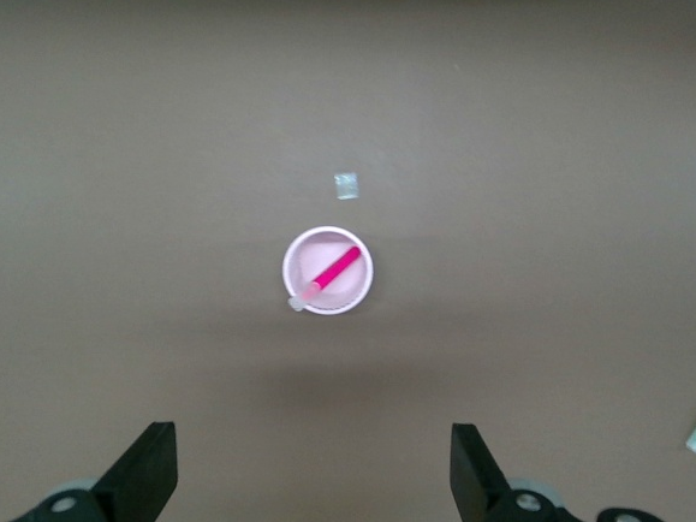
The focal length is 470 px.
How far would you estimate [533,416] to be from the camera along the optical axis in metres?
0.585

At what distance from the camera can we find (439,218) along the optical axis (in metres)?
0.564

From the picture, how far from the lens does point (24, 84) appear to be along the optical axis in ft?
1.795

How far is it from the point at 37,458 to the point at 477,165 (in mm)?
661

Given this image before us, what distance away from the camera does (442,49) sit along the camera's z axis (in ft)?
1.798

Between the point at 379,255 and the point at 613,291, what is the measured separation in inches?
11.55

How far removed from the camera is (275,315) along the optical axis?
57.2 centimetres

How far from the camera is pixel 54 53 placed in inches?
21.44

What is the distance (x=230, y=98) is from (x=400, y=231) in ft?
0.849

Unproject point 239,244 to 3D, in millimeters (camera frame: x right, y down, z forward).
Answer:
(-131, -20, 565)

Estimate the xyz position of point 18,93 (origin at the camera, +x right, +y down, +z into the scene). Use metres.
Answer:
(-0.394, -0.201, 0.548)

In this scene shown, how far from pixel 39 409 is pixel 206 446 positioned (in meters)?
0.215

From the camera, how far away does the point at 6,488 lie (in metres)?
0.588

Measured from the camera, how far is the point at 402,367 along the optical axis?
57.9cm

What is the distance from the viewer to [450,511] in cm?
59.4

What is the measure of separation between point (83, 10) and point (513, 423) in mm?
724

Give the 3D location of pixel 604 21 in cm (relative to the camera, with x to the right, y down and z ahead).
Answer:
(30.3, -28.4, 54.7)

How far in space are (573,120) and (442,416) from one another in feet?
1.295

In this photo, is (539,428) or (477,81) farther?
(539,428)
